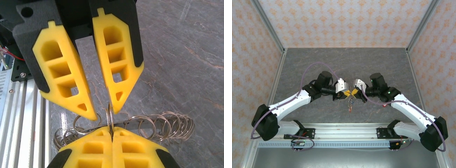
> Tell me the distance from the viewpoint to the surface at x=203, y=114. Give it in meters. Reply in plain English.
Around 0.283 m.
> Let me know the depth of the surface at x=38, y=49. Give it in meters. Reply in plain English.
About 0.077 m.
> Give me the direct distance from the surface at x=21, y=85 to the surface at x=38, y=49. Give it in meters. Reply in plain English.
Best guess: 0.347 m.
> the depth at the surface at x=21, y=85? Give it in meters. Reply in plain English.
Around 0.359 m.
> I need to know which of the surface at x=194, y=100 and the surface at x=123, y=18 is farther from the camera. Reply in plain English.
the surface at x=194, y=100
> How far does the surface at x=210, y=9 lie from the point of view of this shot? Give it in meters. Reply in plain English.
Somewhere near 0.475 m.
